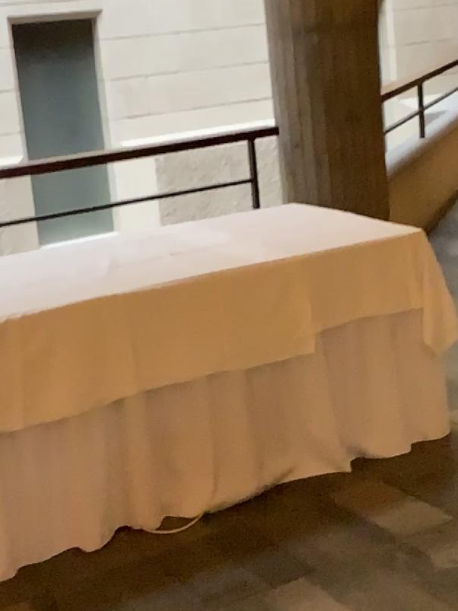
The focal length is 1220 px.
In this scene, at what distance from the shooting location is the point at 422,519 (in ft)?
11.9

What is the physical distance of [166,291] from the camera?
3.67m

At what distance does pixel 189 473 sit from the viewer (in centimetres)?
380

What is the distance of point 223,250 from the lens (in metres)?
4.02

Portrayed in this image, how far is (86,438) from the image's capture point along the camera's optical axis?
3624mm

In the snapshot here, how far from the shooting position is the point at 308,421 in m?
3.98

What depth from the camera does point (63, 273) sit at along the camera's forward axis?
12.6 ft

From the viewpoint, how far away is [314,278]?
3916 mm

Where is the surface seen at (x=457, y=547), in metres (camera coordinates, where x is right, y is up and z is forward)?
(0.63, -0.67, 3.42)

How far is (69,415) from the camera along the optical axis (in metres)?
3.58
